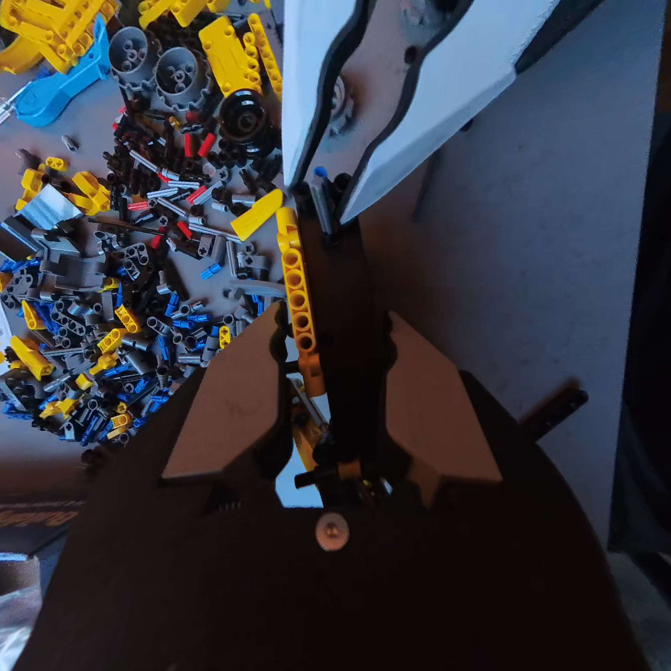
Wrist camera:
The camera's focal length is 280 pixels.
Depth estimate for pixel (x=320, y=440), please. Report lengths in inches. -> Estimated at 4.2 inches.
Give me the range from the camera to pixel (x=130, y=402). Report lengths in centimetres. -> 19.3 centimetres, roughly.
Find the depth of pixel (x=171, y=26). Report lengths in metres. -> It's 0.188 metres away.
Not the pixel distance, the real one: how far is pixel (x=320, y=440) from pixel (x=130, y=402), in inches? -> About 6.3 inches apart.
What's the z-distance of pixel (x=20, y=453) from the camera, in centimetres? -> 21.2 centimetres or so.
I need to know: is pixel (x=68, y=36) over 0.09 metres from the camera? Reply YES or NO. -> YES
